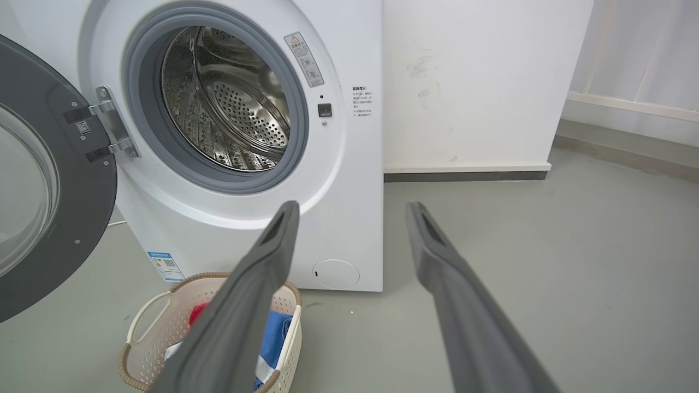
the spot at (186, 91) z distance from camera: 76.6 cm
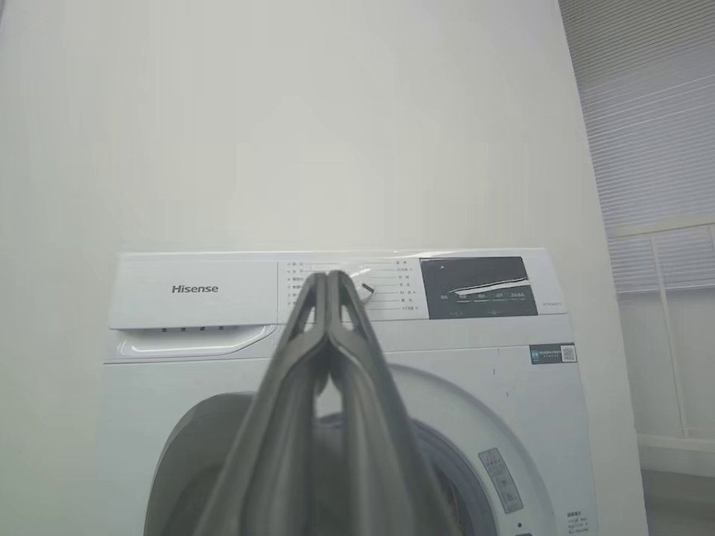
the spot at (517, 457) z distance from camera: 47.4 cm
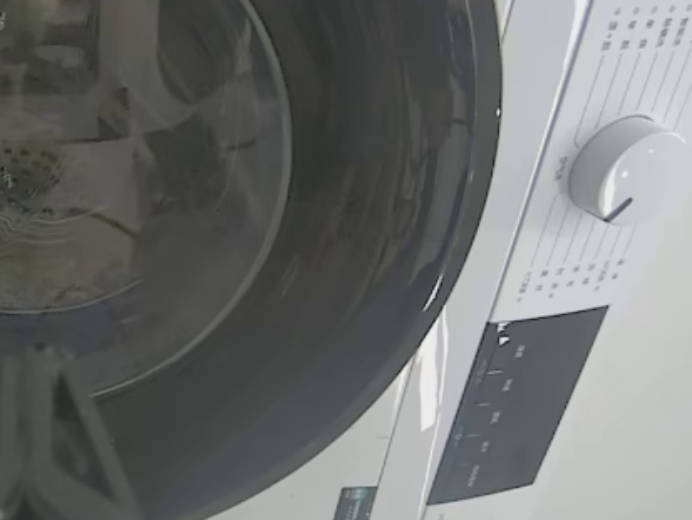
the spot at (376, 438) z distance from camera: 57.6 cm
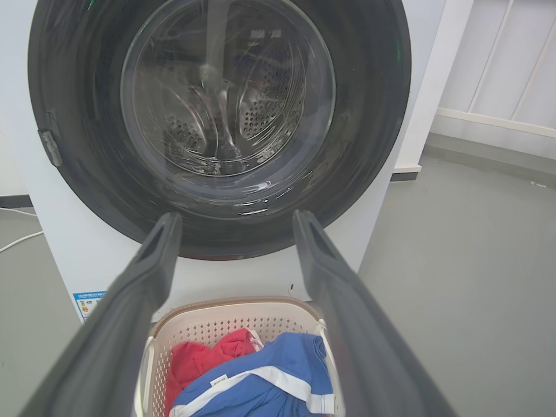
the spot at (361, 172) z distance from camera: 46.1 cm
